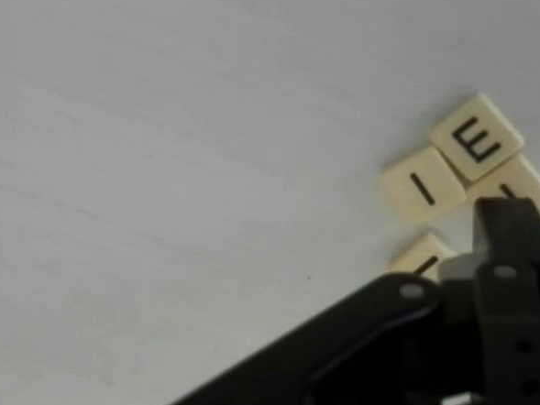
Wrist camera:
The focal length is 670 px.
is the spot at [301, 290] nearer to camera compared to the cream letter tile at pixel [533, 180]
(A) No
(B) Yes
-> A
